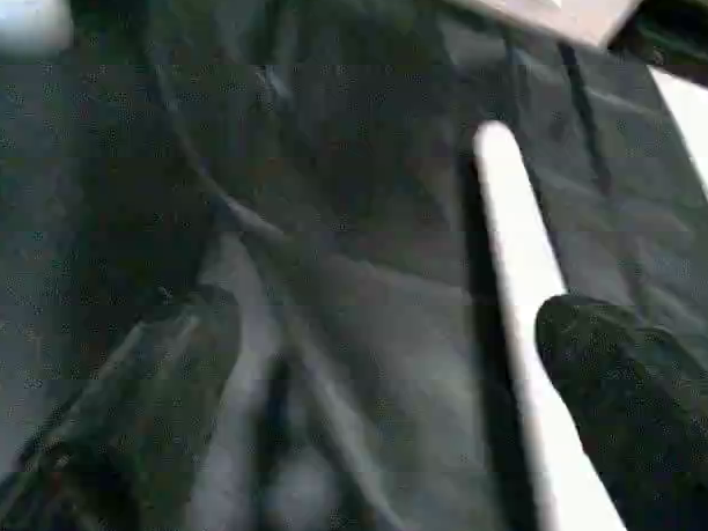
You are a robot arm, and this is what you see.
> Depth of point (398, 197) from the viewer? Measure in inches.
approx. 10.9 inches
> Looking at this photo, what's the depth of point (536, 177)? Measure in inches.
approx. 13.0 inches
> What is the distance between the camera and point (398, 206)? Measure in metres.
approx. 0.273 metres
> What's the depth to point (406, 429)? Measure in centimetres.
approx. 20.4 centimetres
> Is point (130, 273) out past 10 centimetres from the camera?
yes
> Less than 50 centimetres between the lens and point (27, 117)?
yes
